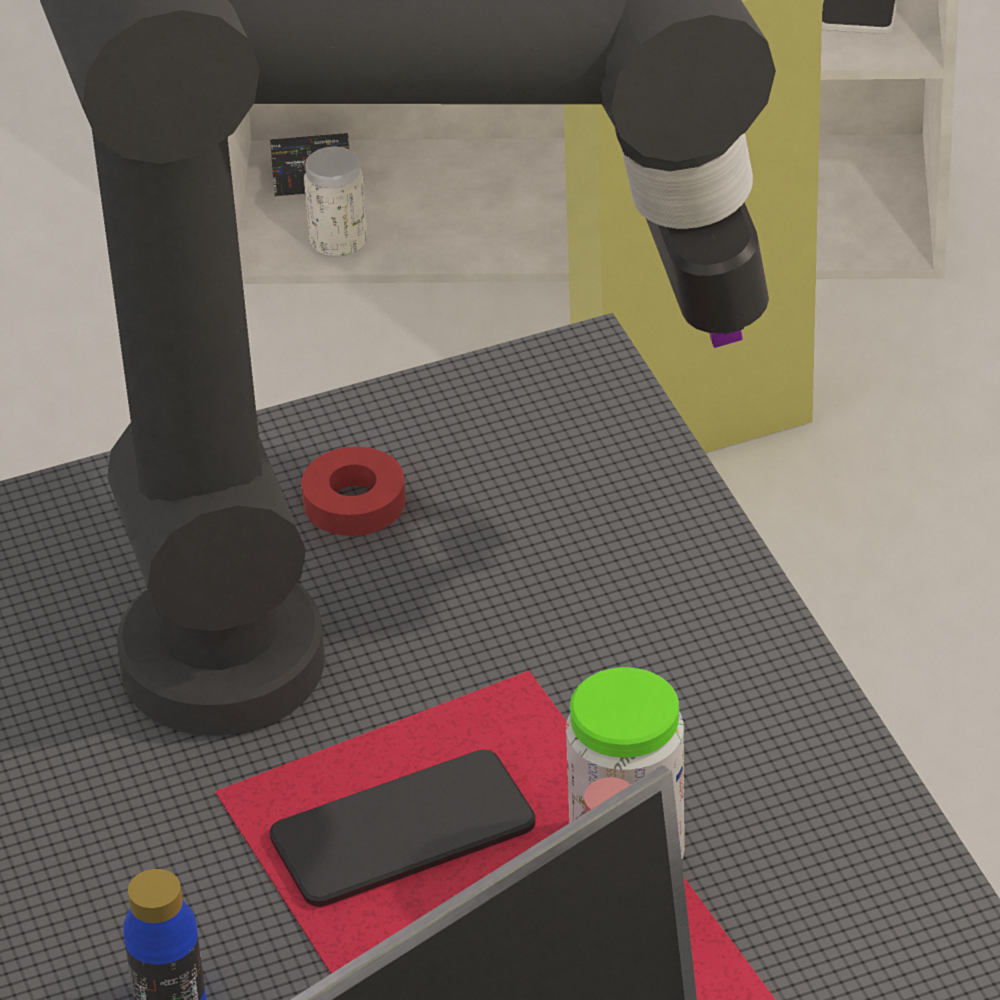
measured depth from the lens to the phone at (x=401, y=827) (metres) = 2.34
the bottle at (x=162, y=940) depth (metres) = 2.18
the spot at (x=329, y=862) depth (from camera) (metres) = 2.32
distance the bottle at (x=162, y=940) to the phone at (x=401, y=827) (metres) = 0.21
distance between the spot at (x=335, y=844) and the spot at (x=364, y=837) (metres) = 0.02
